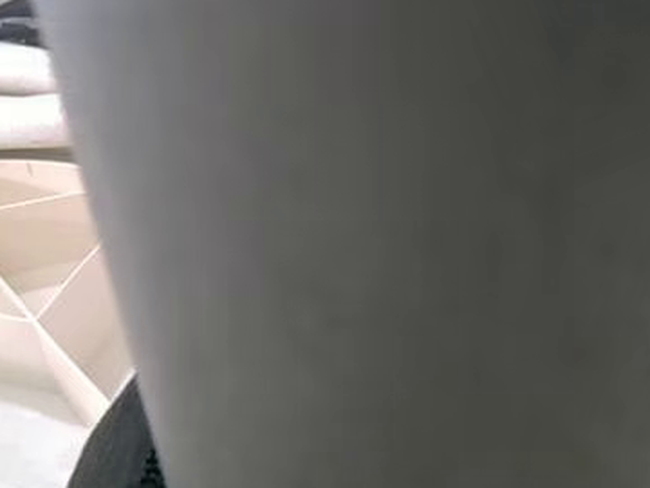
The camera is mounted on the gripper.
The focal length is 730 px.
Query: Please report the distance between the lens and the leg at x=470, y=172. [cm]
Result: Approx. 4.4 cm.
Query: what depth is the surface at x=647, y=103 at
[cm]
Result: Approx. 4.1 cm.
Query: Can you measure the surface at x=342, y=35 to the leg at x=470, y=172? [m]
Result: Approx. 0.011 m.
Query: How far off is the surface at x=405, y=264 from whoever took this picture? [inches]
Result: Approx. 1.9 in.
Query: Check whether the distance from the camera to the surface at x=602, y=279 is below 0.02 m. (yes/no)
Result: No.
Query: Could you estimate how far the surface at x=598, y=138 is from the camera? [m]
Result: Approx. 0.042 m.
